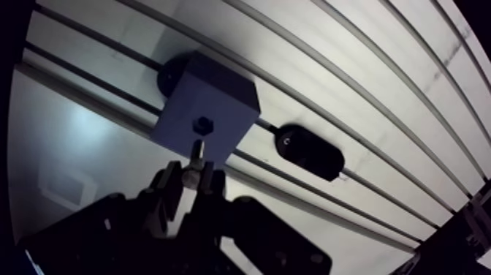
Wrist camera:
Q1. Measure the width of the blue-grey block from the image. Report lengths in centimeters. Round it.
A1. The blue-grey block measures 7 centimetres across.

